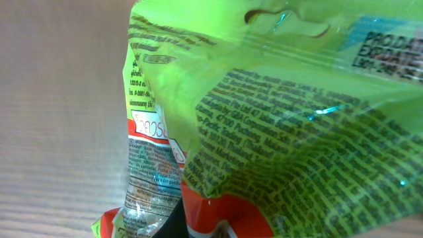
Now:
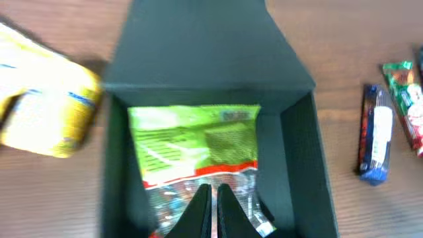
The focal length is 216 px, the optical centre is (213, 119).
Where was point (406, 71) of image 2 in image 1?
out of view
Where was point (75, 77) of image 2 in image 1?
out of view
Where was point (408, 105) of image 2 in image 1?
out of view
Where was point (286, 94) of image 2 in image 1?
out of view
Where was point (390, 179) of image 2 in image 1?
out of view
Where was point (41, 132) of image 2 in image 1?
out of view
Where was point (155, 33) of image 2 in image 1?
out of view
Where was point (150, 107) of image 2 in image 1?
out of view
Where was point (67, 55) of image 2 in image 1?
out of view
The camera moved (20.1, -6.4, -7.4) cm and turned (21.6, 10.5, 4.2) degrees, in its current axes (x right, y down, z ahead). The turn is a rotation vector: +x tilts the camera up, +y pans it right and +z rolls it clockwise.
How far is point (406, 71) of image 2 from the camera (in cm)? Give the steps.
Match in image 1: out of view, so can't triangulate
Depth ~ 30.3 cm
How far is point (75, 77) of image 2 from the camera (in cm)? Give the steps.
Match in image 1: out of view, so can't triangulate
Depth ~ 21.1 cm
